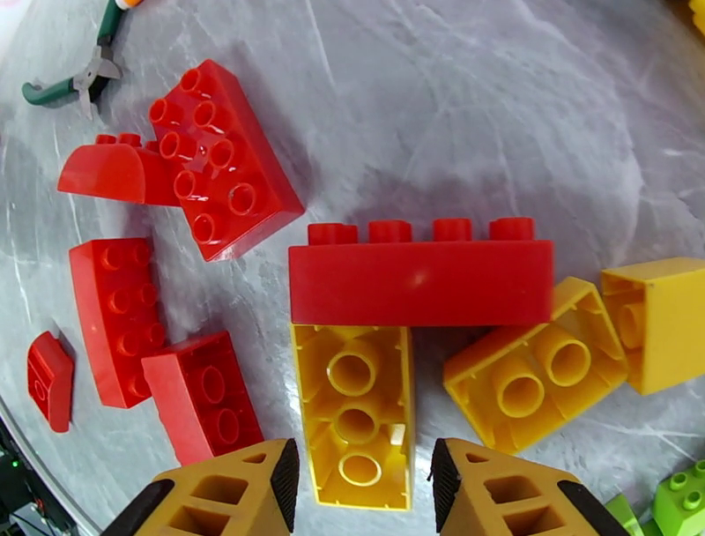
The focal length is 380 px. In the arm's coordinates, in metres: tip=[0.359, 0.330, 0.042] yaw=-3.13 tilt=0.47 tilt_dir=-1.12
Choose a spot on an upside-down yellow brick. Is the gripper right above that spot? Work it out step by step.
Upside-down yellow brick: pixel (357, 415)
Where the gripper would land: (378, 436)
Gap right in the image ≈ -0.007 m
Gap up in the image ≈ 0.005 m
Image right, in the arm's axes = (cos(yaw), sin(yaw)) = (cos(-3.13), sin(-3.13)) = (-1.000, -0.012)
Image up, in the arm's axes = (-sin(yaw), cos(yaw)) = (0.012, -1.000)
Move = gap right × image right + gap up × image up = -0.007 × (-1.000, -0.012) + 0.005 × (0.012, -1.000) = (0.007, -0.005) m
Goal = tip + move = (0.359, 0.330) + (0.007, -0.005) = (0.366, 0.325) m
Distance to move = √(0.007² + (-0.005)²) = 0.009 m
Lined up (within 0.02 m)? 0.009 < 0.02, so yes
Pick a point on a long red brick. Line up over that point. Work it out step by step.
Long red brick: pixel (421, 283)
Where the gripper would land: (378, 436)
Gap right in the image ≈ 0.012 m
Gap up in the image ≈ 0.046 m
Image right, in the arm's axes = (cos(yaw), sin(yaw)) = (cos(-3.13), sin(-3.13)) = (-1.000, -0.012)
Image up, in the arm's axes = (-sin(yaw), cos(yaw)) = (0.012, -1.000)
Move = gap right × image right + gap up × image up = 0.012 × (-1.000, -0.012) + 0.046 × (0.012, -1.000) = (-0.011, -0.046) m
Goal = tip + move = (0.359, 0.330) + (-0.011, -0.046) = (0.348, 0.284) m
Distance to move = √((-0.011)² + (-0.046)²) = 0.047 m
Lined up already (within 0.02 m)? 0.047 ≥ 0.02, so no
